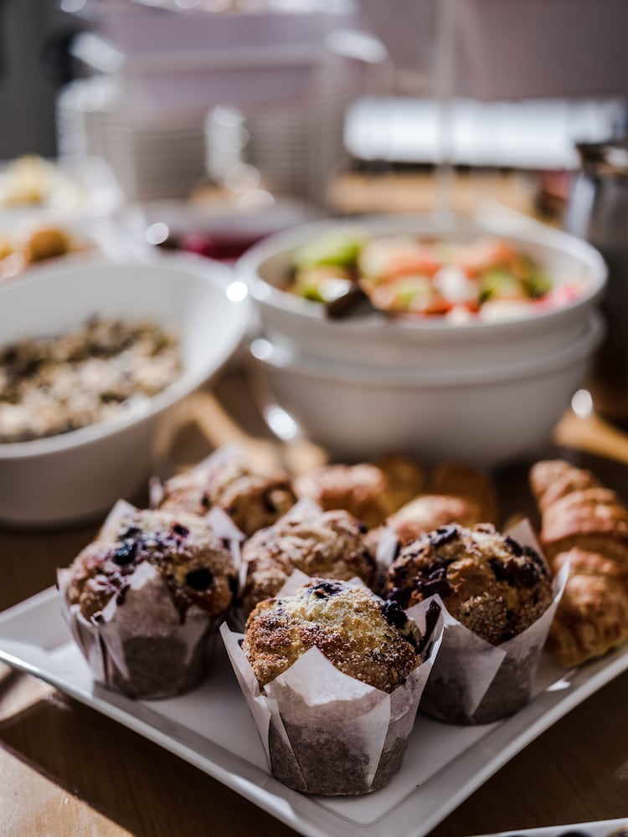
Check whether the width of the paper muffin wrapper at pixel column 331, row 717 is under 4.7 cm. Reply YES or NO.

NO

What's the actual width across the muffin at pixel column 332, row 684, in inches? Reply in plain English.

The width across the muffin at pixel column 332, row 684 works out to 2.9 in.

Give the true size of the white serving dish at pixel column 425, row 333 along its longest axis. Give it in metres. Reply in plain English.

The span of the white serving dish at pixel column 425, row 333 along its longest direction is 0.198 m.

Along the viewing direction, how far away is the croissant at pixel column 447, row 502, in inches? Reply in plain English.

The z-distance from the camera to the croissant at pixel column 447, row 502 is 27.3 in.

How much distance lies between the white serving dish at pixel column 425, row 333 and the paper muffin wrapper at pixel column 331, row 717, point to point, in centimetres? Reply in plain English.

The distance from the white serving dish at pixel column 425, row 333 to the paper muffin wrapper at pixel column 331, row 717 is 28.3 cm.

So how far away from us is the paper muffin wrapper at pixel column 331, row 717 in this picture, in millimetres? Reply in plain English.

From the lens, the paper muffin wrapper at pixel column 331, row 717 is about 527 mm away.

